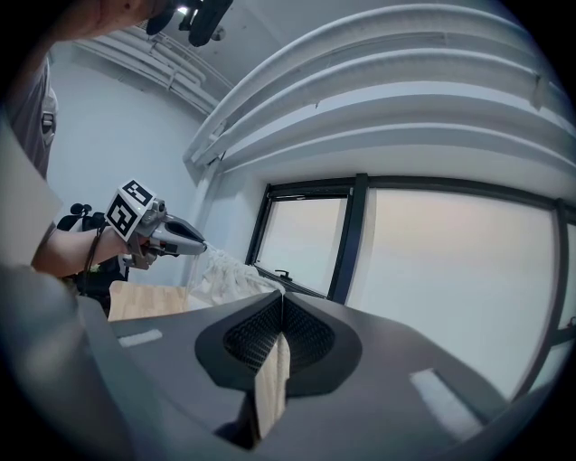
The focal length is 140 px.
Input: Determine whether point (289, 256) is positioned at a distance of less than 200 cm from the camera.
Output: yes
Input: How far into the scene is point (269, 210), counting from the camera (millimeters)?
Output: 1331 mm
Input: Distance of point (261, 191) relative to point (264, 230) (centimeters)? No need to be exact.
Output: 40 cm
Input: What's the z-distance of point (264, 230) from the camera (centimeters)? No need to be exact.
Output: 132 cm
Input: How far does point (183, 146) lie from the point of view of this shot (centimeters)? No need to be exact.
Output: 142 cm
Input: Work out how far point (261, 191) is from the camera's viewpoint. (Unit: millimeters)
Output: 1332 mm
